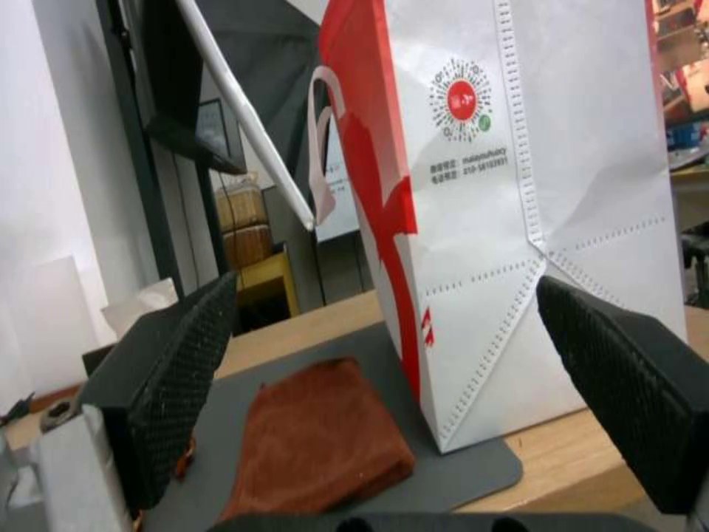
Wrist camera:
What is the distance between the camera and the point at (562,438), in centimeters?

24.3

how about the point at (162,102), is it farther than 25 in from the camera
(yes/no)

yes

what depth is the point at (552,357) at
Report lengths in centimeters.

26.0

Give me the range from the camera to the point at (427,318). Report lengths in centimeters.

25.9

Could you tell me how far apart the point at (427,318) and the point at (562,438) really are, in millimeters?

109

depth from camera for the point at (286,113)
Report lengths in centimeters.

103.8

